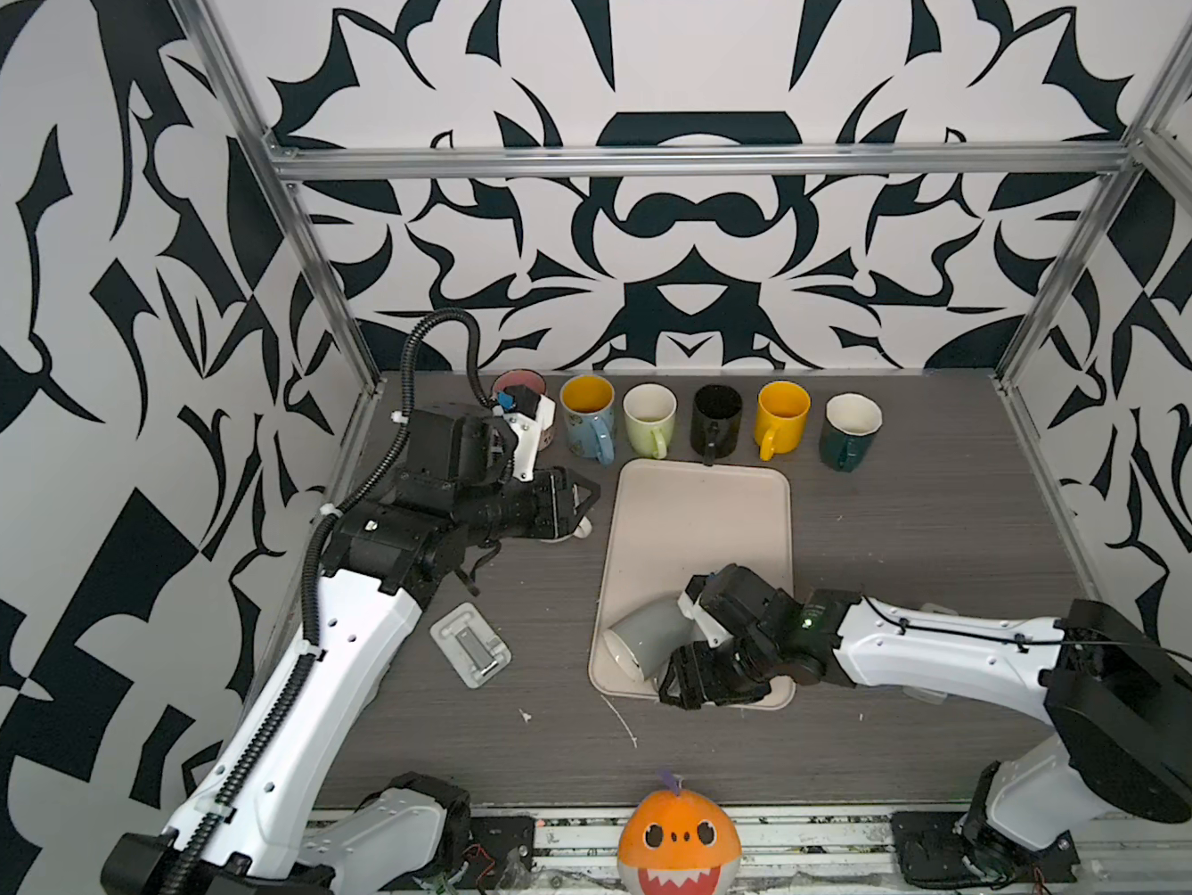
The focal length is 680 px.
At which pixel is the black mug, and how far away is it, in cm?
(715, 414), 108.8 cm
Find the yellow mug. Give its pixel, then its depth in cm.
(781, 413), 105.3 cm
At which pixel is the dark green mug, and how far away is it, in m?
(851, 426), 1.055 m
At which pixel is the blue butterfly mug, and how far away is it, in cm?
(588, 408), 103.6 cm
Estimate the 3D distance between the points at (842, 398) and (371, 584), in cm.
77.6
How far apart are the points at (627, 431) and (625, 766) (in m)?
0.481
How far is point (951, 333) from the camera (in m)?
1.216
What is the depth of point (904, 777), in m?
0.810
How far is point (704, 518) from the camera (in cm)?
102.8
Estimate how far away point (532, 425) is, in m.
0.657
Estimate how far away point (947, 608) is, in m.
0.905
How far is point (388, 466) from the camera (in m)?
0.545
